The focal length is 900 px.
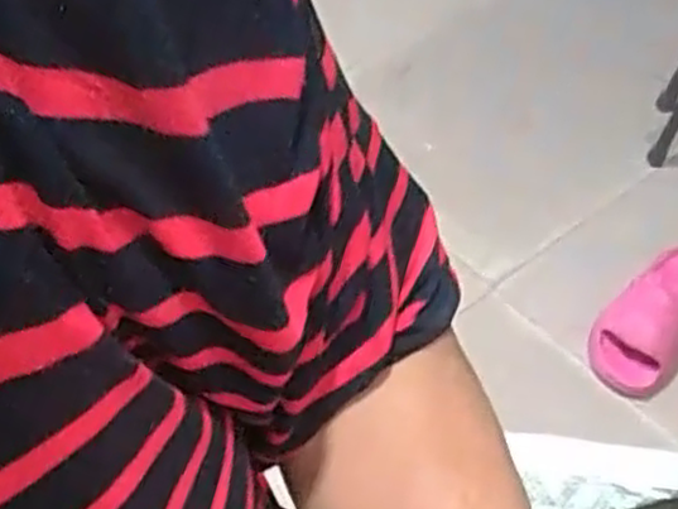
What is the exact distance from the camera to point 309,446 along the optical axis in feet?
1.046

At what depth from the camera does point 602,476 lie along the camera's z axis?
21.25 inches

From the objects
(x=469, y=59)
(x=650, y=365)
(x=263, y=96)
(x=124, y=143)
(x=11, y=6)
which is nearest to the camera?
(x=11, y=6)

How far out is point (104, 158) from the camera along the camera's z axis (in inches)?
7.02

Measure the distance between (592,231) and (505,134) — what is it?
9.01 inches

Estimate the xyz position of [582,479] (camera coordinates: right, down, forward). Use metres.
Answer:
(0.143, 0.132, 0.539)

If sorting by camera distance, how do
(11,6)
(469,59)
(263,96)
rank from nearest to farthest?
(11,6) → (263,96) → (469,59)

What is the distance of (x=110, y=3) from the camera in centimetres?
16.3

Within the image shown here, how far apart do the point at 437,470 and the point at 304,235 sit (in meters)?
0.110

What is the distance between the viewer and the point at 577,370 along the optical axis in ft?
3.478

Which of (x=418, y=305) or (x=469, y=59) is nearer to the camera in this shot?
(x=418, y=305)

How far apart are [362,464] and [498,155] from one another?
117.6 cm

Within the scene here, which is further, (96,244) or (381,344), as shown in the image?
(381,344)

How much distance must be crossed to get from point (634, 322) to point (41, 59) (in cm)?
100.4

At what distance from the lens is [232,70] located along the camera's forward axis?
0.201 meters

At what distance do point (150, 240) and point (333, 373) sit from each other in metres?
0.122

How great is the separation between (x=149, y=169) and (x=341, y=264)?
95 millimetres

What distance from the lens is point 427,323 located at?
0.321 m

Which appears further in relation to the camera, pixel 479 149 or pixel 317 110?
pixel 479 149

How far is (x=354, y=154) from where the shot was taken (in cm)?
26.5

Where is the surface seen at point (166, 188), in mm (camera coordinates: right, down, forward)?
(-37, -14, 190)

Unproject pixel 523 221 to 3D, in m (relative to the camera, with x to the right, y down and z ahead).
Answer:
(0.283, -0.051, 1.393)

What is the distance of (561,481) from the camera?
0.542 m
